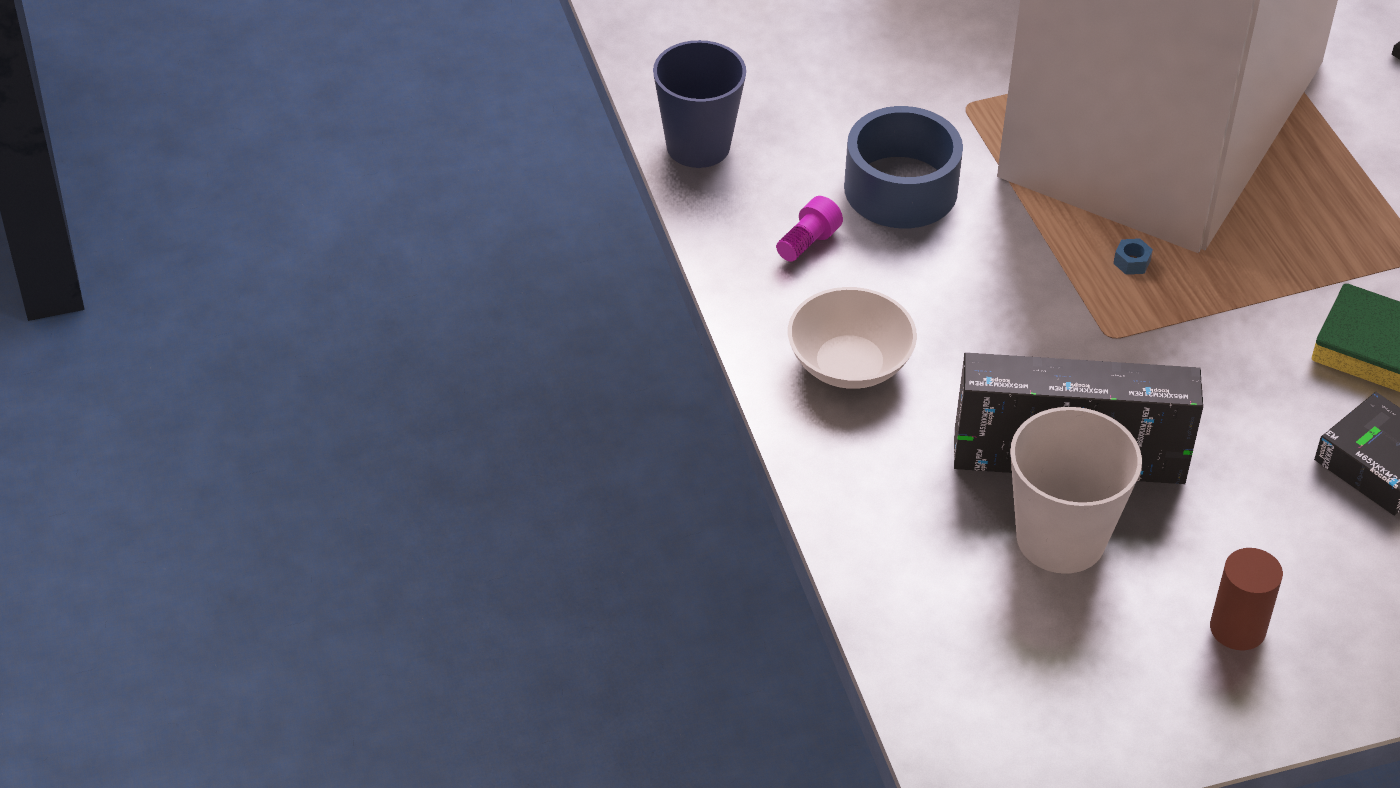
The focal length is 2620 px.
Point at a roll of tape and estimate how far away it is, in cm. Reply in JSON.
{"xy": [907, 141], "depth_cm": 211.6}
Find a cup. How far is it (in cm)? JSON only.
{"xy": [1072, 472], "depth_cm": 185.9}
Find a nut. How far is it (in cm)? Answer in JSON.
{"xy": [1133, 250], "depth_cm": 205.1}
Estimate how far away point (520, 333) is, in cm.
301.1
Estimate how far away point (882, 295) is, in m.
1.977
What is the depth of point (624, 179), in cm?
318.8
